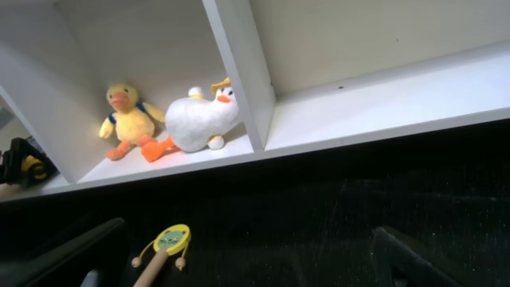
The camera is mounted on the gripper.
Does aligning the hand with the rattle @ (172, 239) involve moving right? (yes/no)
no
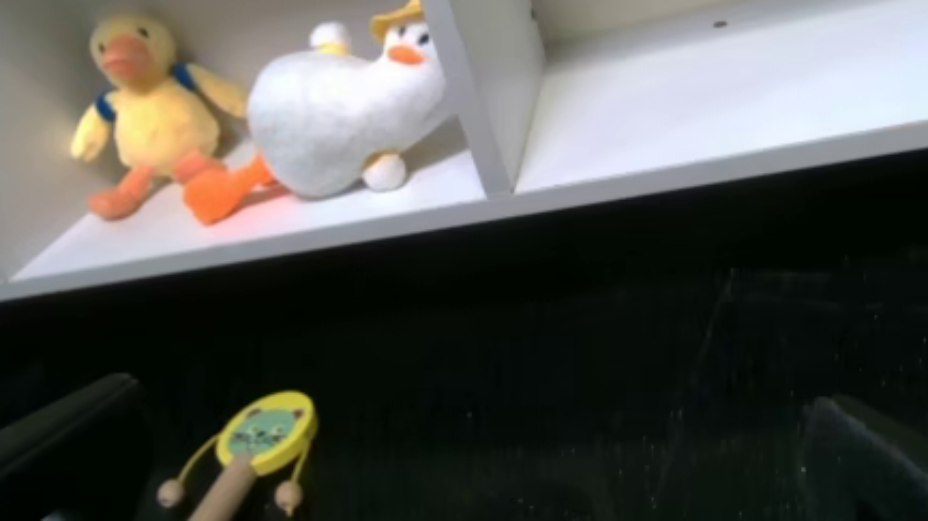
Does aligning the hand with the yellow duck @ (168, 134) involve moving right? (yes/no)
no
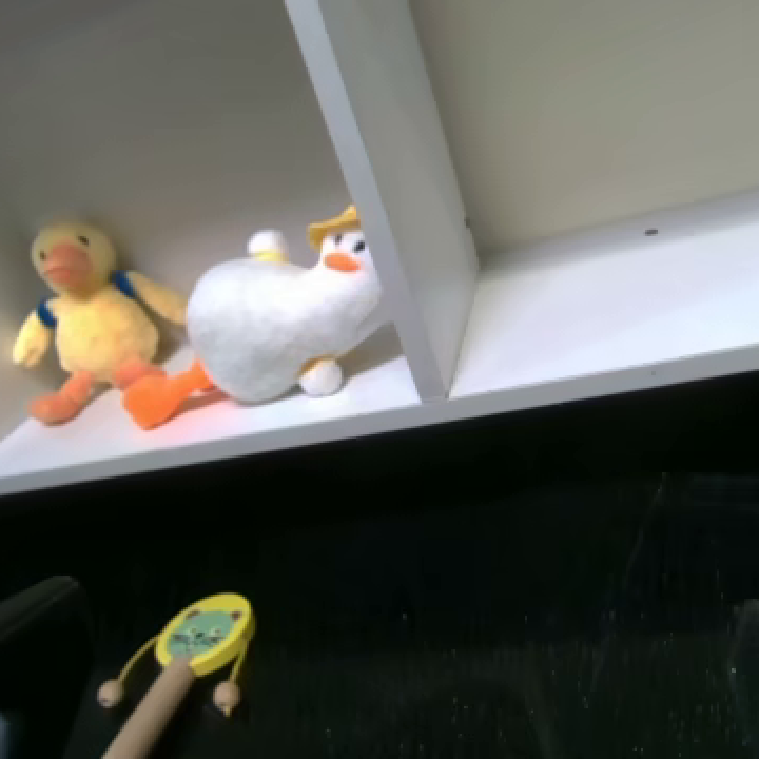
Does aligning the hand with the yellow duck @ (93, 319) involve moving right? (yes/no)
no
